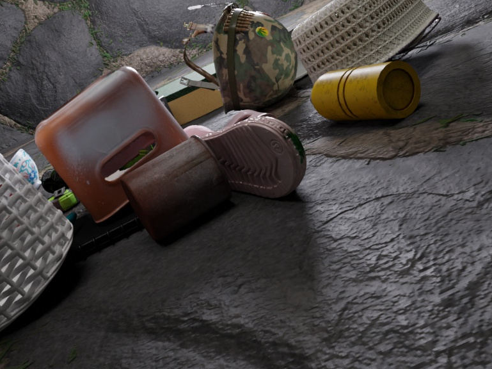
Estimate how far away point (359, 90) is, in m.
0.739
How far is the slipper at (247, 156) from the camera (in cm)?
69.4
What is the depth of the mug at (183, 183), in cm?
71.5
